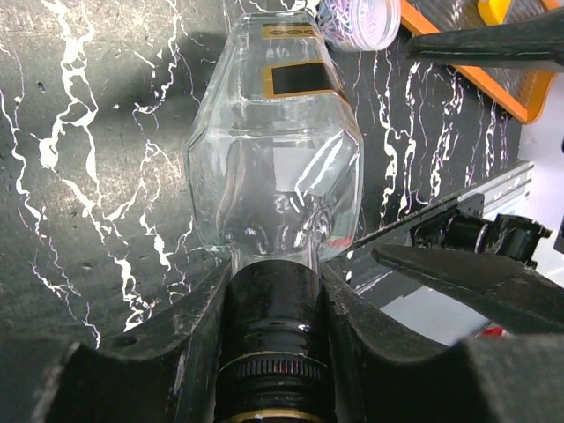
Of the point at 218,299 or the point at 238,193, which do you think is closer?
the point at 218,299

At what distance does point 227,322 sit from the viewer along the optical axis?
81mm

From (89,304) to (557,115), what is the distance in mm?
800

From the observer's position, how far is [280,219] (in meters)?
0.126

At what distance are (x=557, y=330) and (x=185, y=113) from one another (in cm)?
28.2

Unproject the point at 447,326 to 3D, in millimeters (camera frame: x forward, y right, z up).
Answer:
(706, 308, -215)

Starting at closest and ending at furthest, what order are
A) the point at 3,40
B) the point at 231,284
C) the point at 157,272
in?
1. the point at 231,284
2. the point at 3,40
3. the point at 157,272

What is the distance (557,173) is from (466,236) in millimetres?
304

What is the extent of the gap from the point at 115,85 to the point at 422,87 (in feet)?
1.247

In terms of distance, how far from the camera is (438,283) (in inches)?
6.01

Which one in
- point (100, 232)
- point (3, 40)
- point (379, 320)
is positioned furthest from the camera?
point (100, 232)

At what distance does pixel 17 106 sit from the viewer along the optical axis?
0.246m

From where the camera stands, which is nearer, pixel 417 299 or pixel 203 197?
pixel 203 197

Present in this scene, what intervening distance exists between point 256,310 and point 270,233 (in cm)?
3.9

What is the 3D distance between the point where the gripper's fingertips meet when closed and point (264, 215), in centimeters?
2.9

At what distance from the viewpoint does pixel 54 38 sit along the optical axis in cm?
24.9

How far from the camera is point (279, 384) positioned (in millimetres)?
83

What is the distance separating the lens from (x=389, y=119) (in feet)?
1.545

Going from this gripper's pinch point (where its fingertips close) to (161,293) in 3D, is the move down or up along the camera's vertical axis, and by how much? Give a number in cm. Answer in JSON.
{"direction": "down", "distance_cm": 5.5}

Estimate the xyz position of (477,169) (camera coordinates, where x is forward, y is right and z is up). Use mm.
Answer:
(641, 330, 71)

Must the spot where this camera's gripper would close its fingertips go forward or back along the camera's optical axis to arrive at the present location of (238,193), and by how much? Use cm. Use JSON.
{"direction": "back", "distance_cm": 2.0}

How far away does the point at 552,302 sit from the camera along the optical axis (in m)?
0.141

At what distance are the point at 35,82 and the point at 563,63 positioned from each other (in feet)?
0.937

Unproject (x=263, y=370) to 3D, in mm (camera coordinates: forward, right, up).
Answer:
(84, -4, -35)

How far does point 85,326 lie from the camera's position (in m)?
0.309

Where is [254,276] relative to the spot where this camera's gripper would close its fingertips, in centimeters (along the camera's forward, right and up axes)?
(-3.8, -0.5, 0.0)
